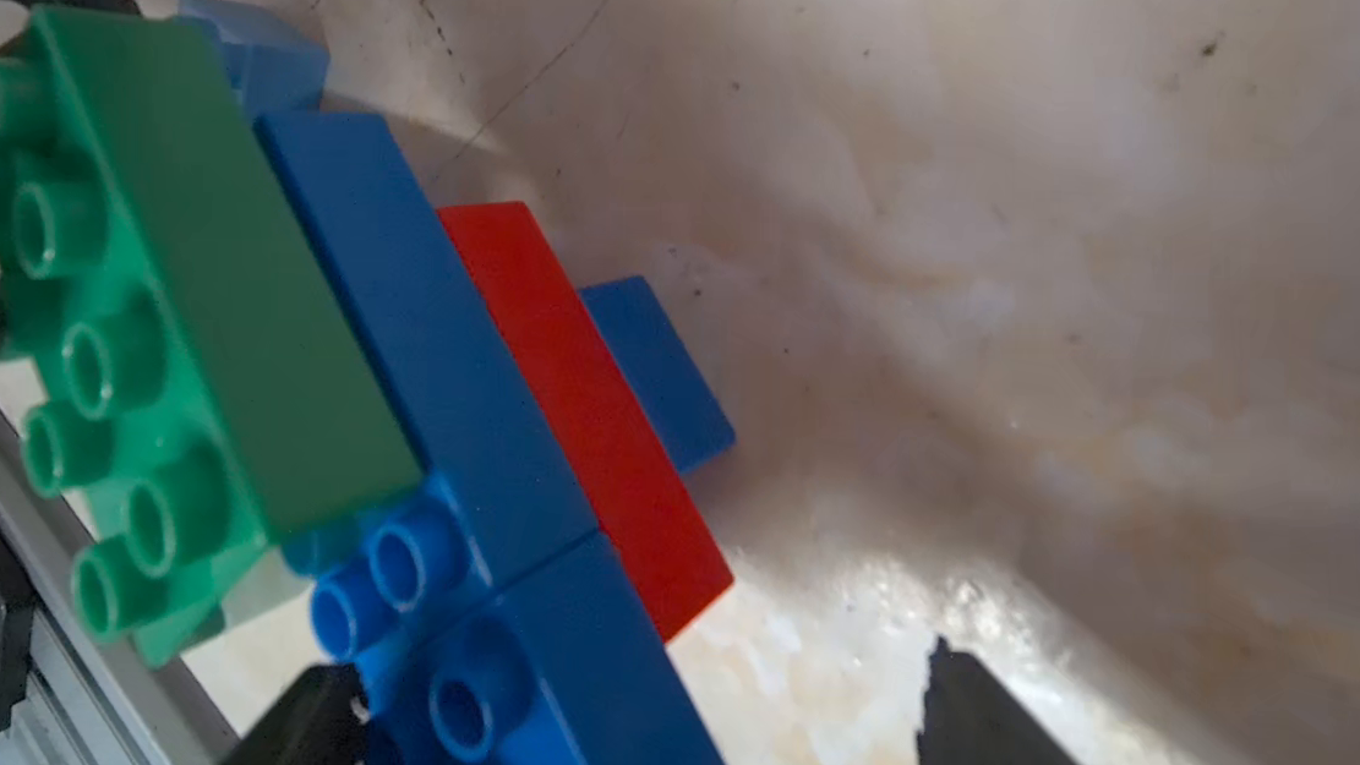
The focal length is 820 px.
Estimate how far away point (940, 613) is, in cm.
12.3
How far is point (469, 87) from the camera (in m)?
0.168
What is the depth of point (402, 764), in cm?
9.6
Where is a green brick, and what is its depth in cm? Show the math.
Location: (219, 426)
Edge pixels: (6, 49), (259, 559)
Apparent size = √((259 − 6)² + (559 − 49)²) = 569 px
Physical size ≈ 6.3 cm
Depth = focal length × physical size / apparent size = 820 × 6.3 / 569 = 9.1 cm
